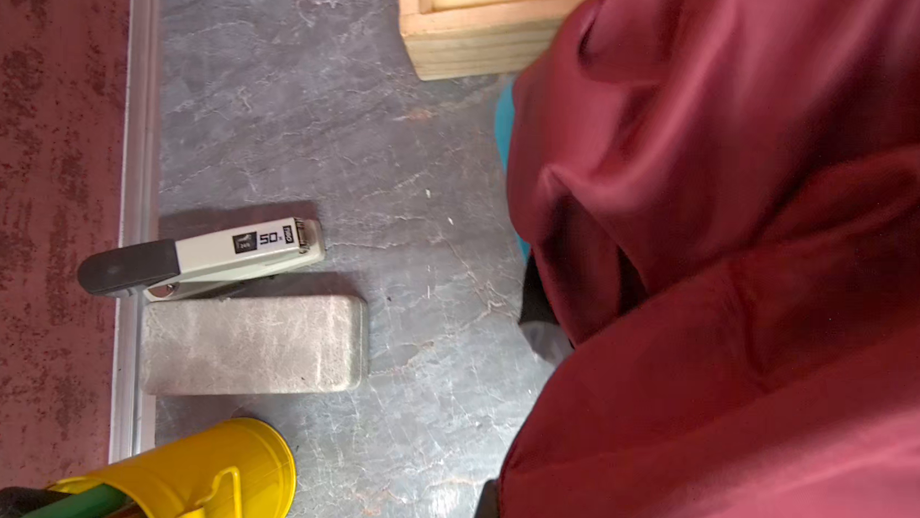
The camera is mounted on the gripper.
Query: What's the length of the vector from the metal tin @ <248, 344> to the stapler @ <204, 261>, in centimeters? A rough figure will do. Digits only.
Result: 6
